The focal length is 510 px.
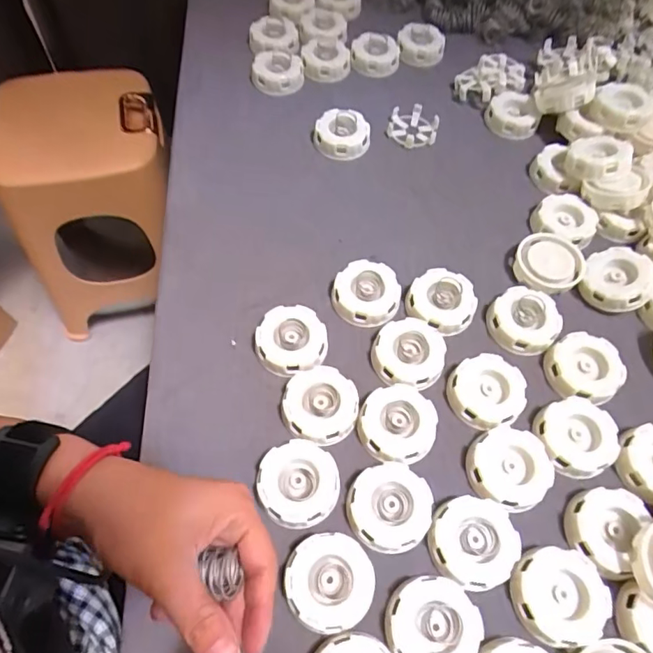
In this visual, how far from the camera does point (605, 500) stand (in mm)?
389

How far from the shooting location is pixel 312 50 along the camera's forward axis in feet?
2.148

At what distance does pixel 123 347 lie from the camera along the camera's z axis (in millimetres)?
1157

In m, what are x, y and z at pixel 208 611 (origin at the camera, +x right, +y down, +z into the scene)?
(-0.058, 0.139, 0.249)

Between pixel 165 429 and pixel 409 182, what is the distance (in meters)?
0.348

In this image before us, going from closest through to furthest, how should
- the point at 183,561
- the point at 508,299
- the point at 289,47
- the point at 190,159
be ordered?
1. the point at 183,561
2. the point at 508,299
3. the point at 190,159
4. the point at 289,47

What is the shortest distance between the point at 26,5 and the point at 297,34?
40.58 inches

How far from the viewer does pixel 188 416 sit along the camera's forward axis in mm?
435

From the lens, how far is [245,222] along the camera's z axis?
0.534m

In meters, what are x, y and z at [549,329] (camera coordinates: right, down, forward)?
(0.200, 0.003, 0.459)

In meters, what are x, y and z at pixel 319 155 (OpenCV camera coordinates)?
(-0.008, -0.195, 0.584)

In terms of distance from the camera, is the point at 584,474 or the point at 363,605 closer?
the point at 363,605

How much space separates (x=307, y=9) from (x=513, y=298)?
0.498 metres

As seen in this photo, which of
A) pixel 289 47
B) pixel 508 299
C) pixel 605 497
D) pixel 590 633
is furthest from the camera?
pixel 289 47

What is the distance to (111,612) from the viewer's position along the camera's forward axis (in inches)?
14.13

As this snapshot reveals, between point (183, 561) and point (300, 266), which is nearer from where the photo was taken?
point (183, 561)

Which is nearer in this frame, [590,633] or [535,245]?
[590,633]

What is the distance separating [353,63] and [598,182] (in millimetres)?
328

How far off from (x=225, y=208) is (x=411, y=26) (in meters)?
0.374

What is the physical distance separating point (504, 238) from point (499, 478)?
0.249 metres

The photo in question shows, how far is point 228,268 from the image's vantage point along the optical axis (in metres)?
0.506

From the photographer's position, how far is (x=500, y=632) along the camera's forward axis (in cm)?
35.8

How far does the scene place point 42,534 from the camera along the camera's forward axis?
0.856ft
